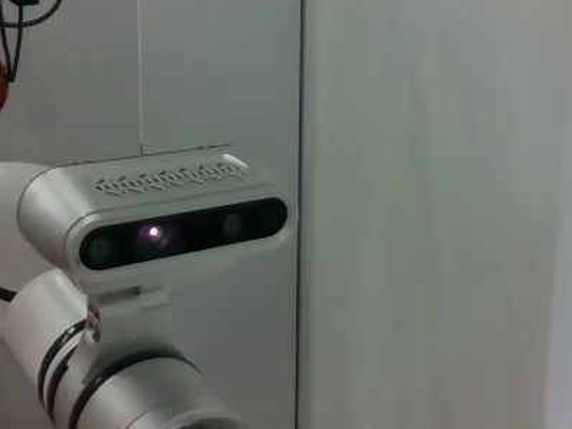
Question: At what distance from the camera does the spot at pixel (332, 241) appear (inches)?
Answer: 79.4 inches or so.

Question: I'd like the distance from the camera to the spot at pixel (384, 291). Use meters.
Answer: About 1.707 meters from the camera.

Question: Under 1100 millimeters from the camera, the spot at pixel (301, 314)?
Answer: No.

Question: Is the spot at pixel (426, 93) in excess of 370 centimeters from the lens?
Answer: No.

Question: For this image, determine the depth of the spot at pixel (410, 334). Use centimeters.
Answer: About 158.1 centimeters from the camera.

